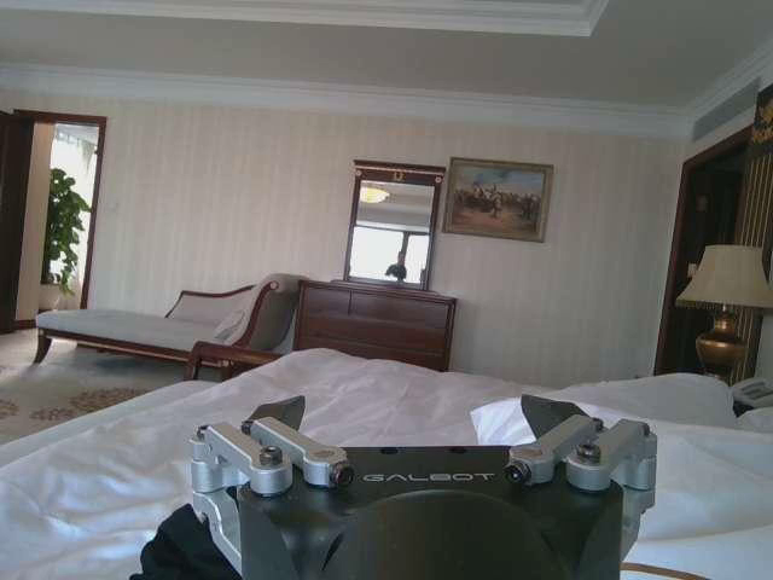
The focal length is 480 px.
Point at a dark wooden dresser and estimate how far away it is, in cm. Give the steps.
Location: (368, 320)
Edge pixels: (298, 314), (452, 333)
Apparent size = sqrt((452 - 298)^2 + (333 - 314)^2) = 155 px
Physical size ≈ 108.4 cm
Distance from the camera = focal length * physical size / apparent size = 480 * 108.4 / 155 = 335.7 cm
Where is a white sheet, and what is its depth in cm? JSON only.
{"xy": [87, 498], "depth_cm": 60.7}
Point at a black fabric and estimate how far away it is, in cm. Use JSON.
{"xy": [184, 552], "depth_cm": 45.0}
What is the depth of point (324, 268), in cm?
379.6
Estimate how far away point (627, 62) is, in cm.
288.3
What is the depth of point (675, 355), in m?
3.29
